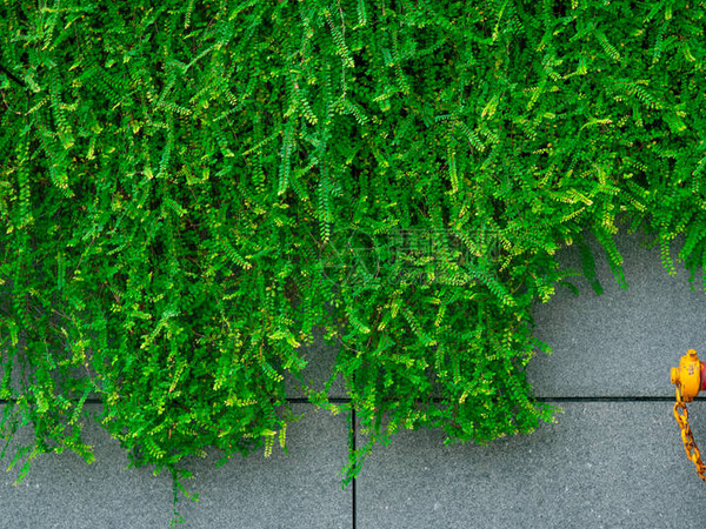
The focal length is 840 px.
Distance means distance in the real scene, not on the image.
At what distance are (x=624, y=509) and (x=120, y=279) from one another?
2150 millimetres

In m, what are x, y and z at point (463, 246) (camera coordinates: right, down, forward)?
(0.41, -0.07, 3.07)

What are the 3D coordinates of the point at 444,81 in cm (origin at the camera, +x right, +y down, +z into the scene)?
(33, -66, 301)

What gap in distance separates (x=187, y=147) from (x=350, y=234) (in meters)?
0.67

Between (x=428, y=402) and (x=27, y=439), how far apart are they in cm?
163

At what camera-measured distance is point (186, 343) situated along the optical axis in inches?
126

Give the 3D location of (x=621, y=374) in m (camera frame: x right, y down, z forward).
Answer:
(1.07, 0.44, 3.26)

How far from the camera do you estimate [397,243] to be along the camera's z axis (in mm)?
3076

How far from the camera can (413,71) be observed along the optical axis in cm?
305

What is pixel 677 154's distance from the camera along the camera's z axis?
2909 millimetres

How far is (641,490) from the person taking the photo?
3.23 m

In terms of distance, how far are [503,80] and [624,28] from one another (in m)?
0.47

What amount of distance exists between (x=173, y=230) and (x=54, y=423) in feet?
2.97

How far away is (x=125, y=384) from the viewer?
10.6 ft

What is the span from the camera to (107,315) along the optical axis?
3.26 m

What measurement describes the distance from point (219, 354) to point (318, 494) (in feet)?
2.31

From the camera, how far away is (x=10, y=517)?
3507 millimetres

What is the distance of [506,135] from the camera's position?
3.00 m
